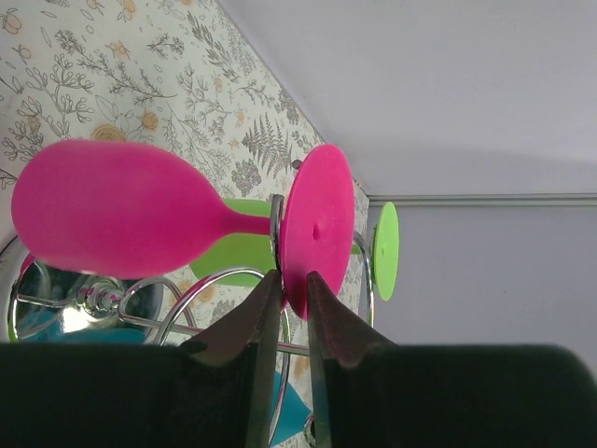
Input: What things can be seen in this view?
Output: Pink and green plastic wine glasses, a curved metal rack, blue plastic pieces, a dark gripper and a surface with a leaf and flower pattern are in view.
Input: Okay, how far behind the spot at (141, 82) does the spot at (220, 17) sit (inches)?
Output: 4.2
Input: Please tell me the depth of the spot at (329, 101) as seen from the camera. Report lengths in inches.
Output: 26.8
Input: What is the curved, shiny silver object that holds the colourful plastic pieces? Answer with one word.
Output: Rack
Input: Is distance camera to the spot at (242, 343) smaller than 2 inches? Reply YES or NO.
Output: NO.
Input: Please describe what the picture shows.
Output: A dark gripper reaches toward a bright pink plastic wine glass hanging on a metal rack, with green ones behind it and a floral-patterned surface below.
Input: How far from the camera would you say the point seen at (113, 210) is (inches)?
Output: 5.2
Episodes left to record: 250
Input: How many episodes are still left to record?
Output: There are 250 episodes left to record.
